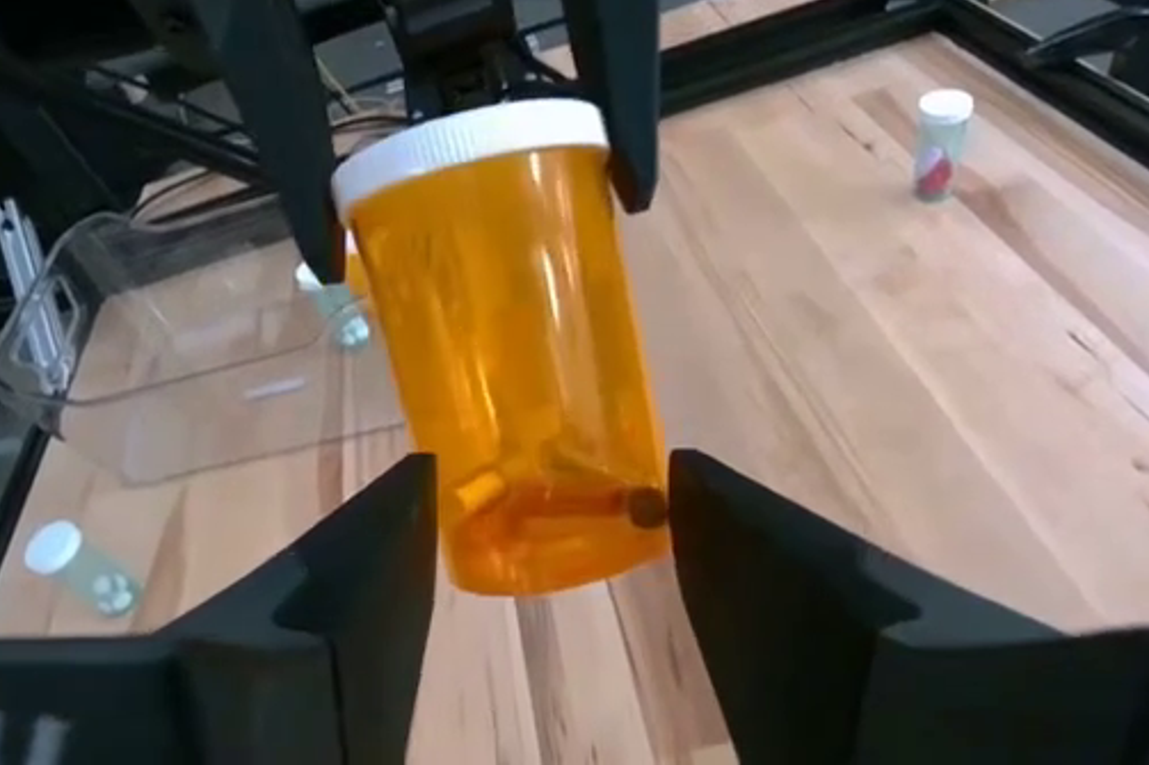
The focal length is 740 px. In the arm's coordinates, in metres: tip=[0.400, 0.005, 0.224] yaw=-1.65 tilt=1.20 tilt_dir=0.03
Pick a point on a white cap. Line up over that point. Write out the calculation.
White cap: at (485, 133)
Going straight down, the gripper lands at: (564, 478)
Error right in the picture ≈ 0.001 m
Error up in the picture ≈ 0.025 m
Picture right, in the arm's axes = (cos(yaw), sin(yaw)) = (cos(-1.65), sin(-1.65)) = (-0.079, -0.997)
Picture up, in the arm's axes = (-sin(yaw), cos(yaw)) = (0.997, -0.079)
Move = error right × picture right + error up × picture up = 0.001 × (-0.079, -0.997) + 0.025 × (0.997, -0.079) = (0.025, -0.003) m
Goal = tip + move = (0.400, 0.005) + (0.025, -0.003) = (0.425, 0.002) m
Distance to move = √(0.025² + (-0.003)²) = 0.025 m
Lined up before moving (within 0.02 m)? 0.025 ≥ 0.02, so no
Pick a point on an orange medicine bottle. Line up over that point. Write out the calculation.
Orange medicine bottle: at (473, 204)
Going straight down, the gripper lands at: (564, 478)
Error right in the picture ≈ -0.003 m
Error up in the picture ≈ 0.020 m
Picture right, in the arm's axes = (cos(yaw), sin(yaw)) = (cos(-1.65), sin(-1.65)) = (-0.079, -0.997)
Picture up, in the arm's axes = (-sin(yaw), cos(yaw)) = (0.997, -0.079)
Move = error right × picture right + error up × picture up = -0.003 × (-0.079, -0.997) + 0.020 × (0.997, -0.079) = (0.020, 0.001) m
Goal = tip + move = (0.400, 0.005) + (0.020, 0.001) = (0.420, 0.006) m
Distance to move = √(0.020² + 0.001²) = 0.02002 m
Lined up before moving (within 0.02 m)? 0.02002 ≥ 0.02, so no
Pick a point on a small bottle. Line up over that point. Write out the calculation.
Small bottle: at (946, 106)
Going straight down, the gripper lands at: (564, 478)
Error right in the picture ≈ 0.217 m
Error up in the picture ≈ 0.339 m
Picture right, in the arm's axes = (cos(yaw), sin(yaw)) = (cos(-1.65), sin(-1.65)) = (-0.079, -0.997)
Picture up, in the arm's axes = (-sin(yaw), cos(yaw)) = (0.997, -0.079)
Move = error right × picture right + error up × picture up = 0.217 × (-0.079, -0.997) + 0.339 × (0.997, -0.079) = (0.321, -0.243) m
Goal = tip + move = (0.400, 0.005) + (0.321, -0.243) = (0.721, -0.238) m
Distance to move = √(0.321² + (-0.243)²) = 0.403 m
Lined up before moving (within 0.02 m)? 0.403 ≥ 0.02, so no
